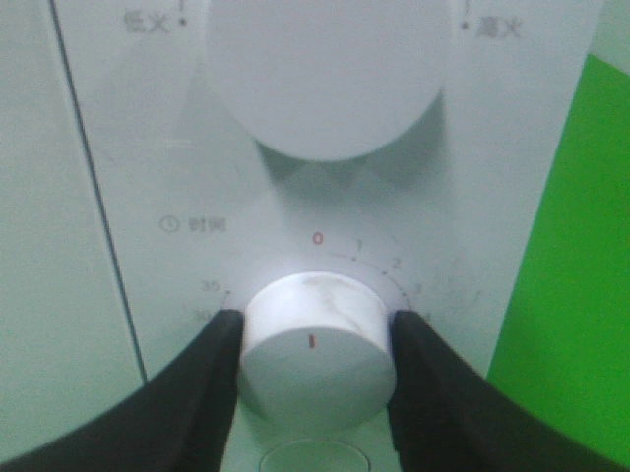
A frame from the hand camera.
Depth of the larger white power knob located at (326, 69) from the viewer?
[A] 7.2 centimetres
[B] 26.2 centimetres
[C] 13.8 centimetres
[A]

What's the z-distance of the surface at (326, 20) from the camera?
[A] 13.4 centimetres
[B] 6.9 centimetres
[B]

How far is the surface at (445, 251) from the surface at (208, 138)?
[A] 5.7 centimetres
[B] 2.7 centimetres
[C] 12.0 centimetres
[A]

